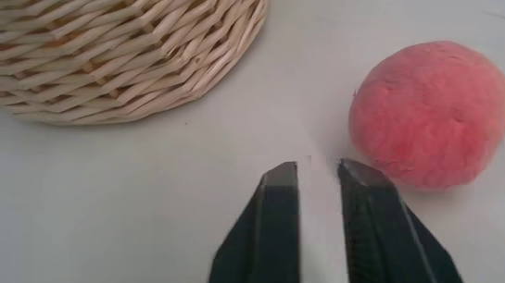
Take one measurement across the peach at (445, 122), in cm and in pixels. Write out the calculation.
True span ≈ 5.8 cm
Endpoints: (370, 72), (493, 154)
Span in pixels = √((493 − 370)² + (154 − 72)²) = 148 px
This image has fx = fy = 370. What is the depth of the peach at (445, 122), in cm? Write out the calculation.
Depth = focal length × true span / span in pixels = 370 × 5.8 / 148 = 14.5 cm
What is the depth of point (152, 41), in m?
0.17
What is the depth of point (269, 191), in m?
0.07
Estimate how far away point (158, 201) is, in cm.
19.1
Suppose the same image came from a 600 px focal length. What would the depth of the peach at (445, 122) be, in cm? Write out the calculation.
Depth = focal length × true span / span in pixels = 600 × 5.8 / 148 = 23.5 cm
